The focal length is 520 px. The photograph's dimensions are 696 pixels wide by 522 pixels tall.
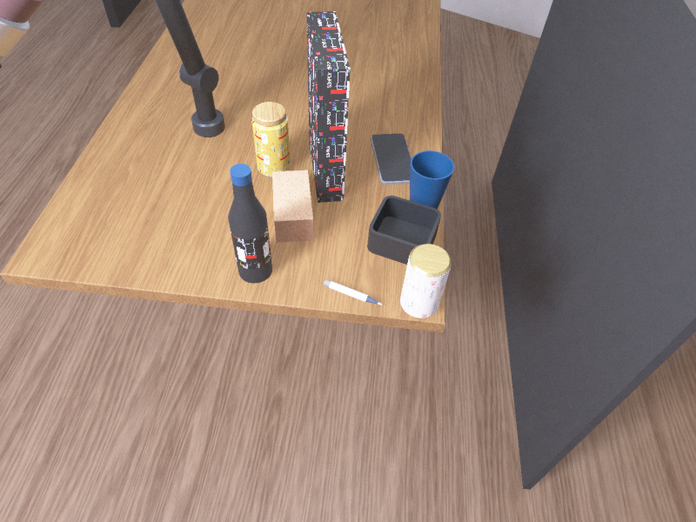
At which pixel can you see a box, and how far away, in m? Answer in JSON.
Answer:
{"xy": [292, 206], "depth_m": 0.955}

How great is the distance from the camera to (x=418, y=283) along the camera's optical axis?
80.9 centimetres

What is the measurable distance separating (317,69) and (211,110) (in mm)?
393

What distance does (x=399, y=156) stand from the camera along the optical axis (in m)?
1.137

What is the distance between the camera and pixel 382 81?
1.335 meters

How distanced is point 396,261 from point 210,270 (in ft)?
1.098

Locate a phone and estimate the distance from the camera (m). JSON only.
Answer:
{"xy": [391, 157], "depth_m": 1.132}

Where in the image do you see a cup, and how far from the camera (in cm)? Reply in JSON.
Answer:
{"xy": [431, 169], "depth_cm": 102.2}

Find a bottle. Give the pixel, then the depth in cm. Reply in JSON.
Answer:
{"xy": [249, 228], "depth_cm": 80.7}

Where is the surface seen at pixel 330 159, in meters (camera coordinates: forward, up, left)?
(0.965, 0.187, 0.033)

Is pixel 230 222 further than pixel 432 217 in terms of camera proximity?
No

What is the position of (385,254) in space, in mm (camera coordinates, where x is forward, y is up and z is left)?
(956, 12, -69)

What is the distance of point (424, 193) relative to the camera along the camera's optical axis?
98.2 cm

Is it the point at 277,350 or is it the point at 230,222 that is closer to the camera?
the point at 230,222

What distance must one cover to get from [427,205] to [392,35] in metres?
0.719

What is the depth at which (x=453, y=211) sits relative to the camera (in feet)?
6.916

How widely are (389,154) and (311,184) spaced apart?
0.190m

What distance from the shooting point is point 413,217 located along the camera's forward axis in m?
1.003

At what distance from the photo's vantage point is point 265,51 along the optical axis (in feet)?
4.602

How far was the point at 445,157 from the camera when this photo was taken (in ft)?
3.255

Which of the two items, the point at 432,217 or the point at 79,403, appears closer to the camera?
the point at 432,217
